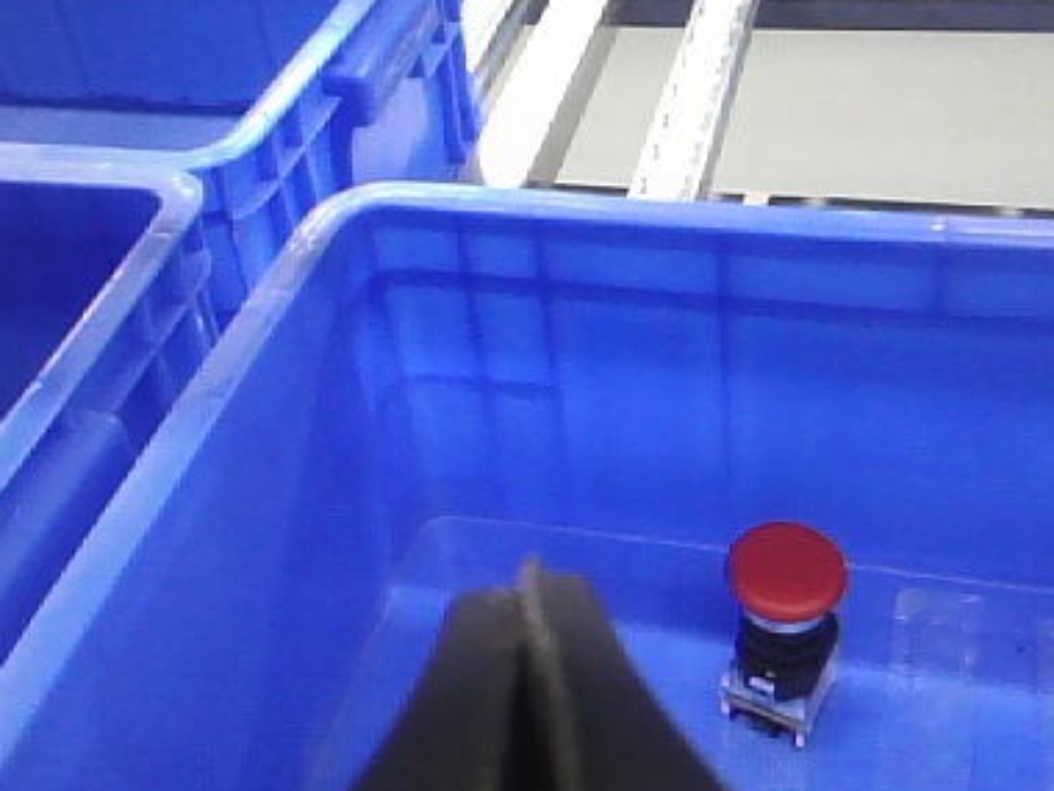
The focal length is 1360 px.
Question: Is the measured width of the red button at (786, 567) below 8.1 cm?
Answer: Yes

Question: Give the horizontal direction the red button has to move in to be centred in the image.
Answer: Left

